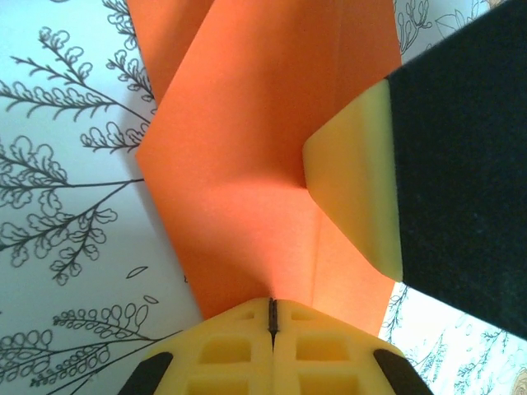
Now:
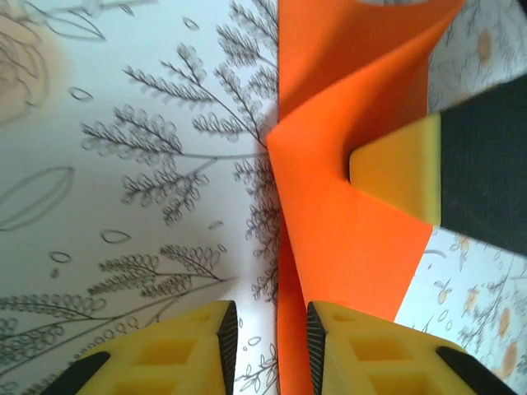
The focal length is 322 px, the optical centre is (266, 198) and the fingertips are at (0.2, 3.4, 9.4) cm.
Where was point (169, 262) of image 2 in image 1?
[70, 334]
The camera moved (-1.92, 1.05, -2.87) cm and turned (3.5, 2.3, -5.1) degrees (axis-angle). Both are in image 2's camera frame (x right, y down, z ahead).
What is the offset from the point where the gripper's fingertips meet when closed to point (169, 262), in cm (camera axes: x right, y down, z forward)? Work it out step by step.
Same point in image 1: (70, 334)
Lens distortion: small
With the camera's turn undone = (70, 334) rotated by (-3.5, -2.3, 5.1) degrees = (33, 342)
Shift in x = 33 - 169 = -136 px
Pixels from centre = 33 - 266 = -233 px
Depth = (focal length * move right - pixels from centre * move ahead) / shift = (322 * (-1.92) - (-233) * (-2.87)) / (-136) = (-618.24 - 668.71) / (-136) = -1286.95 / (-136) = 9.5 cm
Right of the camera = (x - centre x) * depth / focal length = (169 - 266) * 9.5 / 322 = -2.9 cm
Down from the camera = (y - centre y) * depth / focal length = (262 - 198) * 9.5 / 322 = 1.9 cm
From the fingertips = (right, down, depth) - fingertips = (-2.9, 1.9, 9.5) - (0.2, 3.4, 9.4) = (-3.1, -1.5, 0.1) cm
Would closing now pinch that exact spot? maybe
